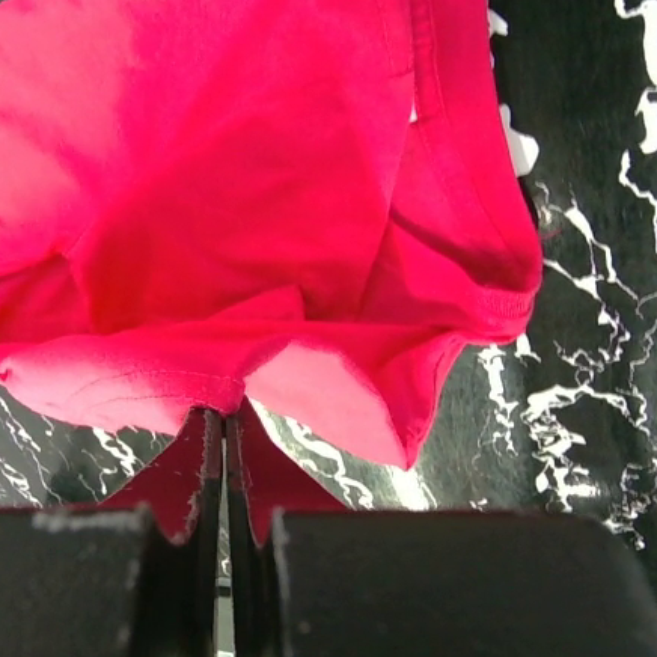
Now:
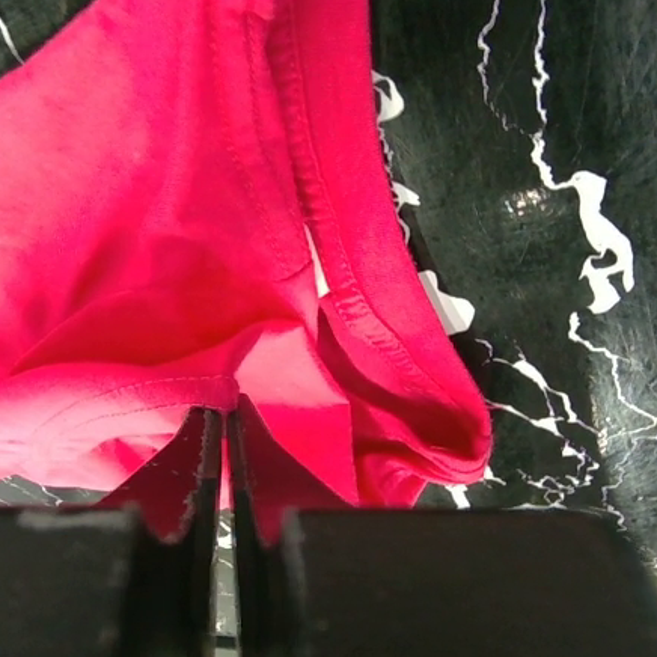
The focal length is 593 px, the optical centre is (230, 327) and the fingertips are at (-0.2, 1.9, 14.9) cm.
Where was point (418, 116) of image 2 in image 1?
out of view
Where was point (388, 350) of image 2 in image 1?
[457, 189]
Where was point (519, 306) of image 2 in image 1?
[578, 145]
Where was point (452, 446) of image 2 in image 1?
[503, 290]
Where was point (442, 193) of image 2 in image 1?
[527, 22]
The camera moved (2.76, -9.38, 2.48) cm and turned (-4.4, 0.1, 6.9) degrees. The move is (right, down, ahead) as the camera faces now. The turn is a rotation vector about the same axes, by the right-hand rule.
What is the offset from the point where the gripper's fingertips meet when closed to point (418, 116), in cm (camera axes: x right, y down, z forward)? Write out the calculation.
Match in image 1: out of view, so can't triangulate
Depth: about 15.4 cm
Right of the camera = (x - centre x) * depth / focal length = (418 - 230) * 15.4 / 593 = 4.9 cm
Down from the camera = (y - centre y) * depth / focal length = (116 - 327) * 15.4 / 593 = -5.5 cm
From the fingertips = (right, down, depth) - fingertips = (4.9, -5.5, 15.4) - (-0.2, 1.9, 14.9) = (5.1, -7.4, 0.5) cm
Between the fingers? no
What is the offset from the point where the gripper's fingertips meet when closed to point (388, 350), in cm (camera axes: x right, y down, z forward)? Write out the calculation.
Match in image 1: (457, 189)
Lens distortion: small
With the camera's turn undone = (457, 189) rotated by (4.4, -0.1, -6.9) degrees = (440, 113)
Shift in y = 113 - 350 = -237 px
Pixels from centre = 113 - 327 = -214 px
Depth = (focal length * move down - pixels from centre * move ahead) / shift = (593 * (-9.38) - (-214) * 2.48) / (-237) = (-5562.34 - (-530.72)) / (-237) = -5031.62 / (-237) = 21.2 cm
Right of the camera = (x - centre x) * depth / focal length = (388 - 230) * 21.2 / 593 = 5.6 cm
Down from the camera = (y - centre y) * depth / focal length = (350 - 327) * 21.2 / 593 = 0.8 cm
From the fingertips = (right, down, depth) - fingertips = (5.6, 0.8, 21.2) - (-0.2, 1.9, 14.9) = (5.8, -1.1, 6.3) cm
Between the fingers? no
